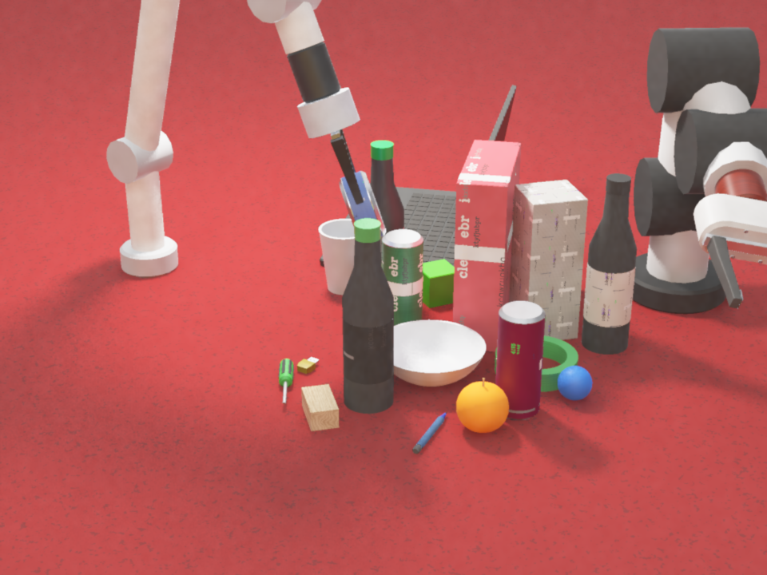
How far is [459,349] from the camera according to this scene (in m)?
1.575

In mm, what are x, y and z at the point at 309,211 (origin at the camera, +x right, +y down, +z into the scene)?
(-121, -125, 2032)

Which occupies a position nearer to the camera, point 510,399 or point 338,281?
point 510,399

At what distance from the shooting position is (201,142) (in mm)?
2337

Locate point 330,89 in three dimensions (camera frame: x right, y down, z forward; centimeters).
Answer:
(-6.4, -23.7, 148.9)

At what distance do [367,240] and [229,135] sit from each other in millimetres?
1053

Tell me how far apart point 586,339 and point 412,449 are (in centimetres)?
33.4

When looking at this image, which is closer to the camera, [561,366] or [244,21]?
[561,366]

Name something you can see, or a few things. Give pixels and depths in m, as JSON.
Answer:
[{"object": "USB stick", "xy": [307, 365], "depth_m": 1.552}, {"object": "bottle", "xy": [367, 326], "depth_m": 1.416}]

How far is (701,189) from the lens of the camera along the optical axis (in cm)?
155.8

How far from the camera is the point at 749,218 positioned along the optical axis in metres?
1.439

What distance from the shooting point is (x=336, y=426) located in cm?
143.9

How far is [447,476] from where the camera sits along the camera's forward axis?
1351 mm

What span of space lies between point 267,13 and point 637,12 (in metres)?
2.006

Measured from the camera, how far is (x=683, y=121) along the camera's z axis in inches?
62.24

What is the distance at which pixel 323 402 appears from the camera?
4.729 feet

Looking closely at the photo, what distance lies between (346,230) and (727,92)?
553mm
